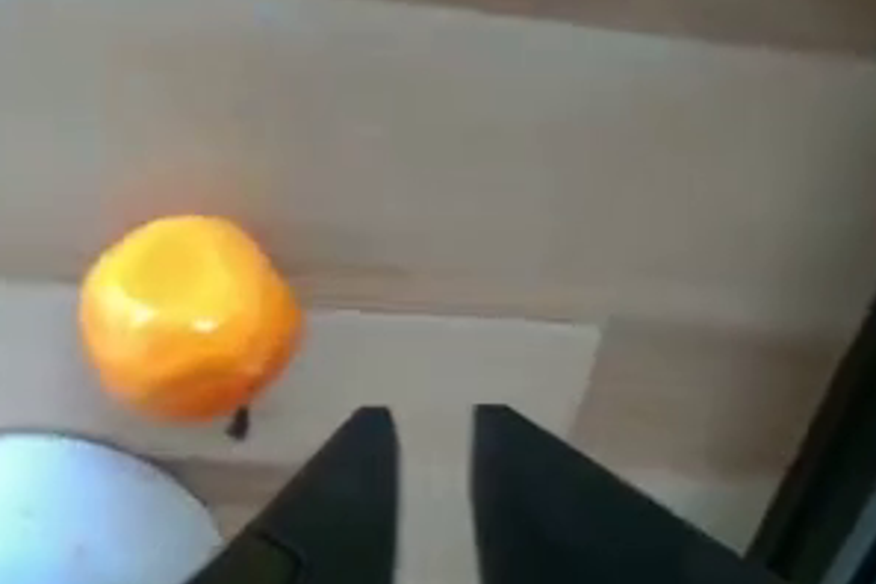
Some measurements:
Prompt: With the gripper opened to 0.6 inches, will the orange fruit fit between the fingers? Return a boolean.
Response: False

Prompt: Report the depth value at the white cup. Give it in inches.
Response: I'd say 5.9 inches.

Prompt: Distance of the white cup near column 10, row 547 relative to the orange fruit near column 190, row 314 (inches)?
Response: My estimate is 2.0 inches.

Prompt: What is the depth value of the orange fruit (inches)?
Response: It's about 5.2 inches away.

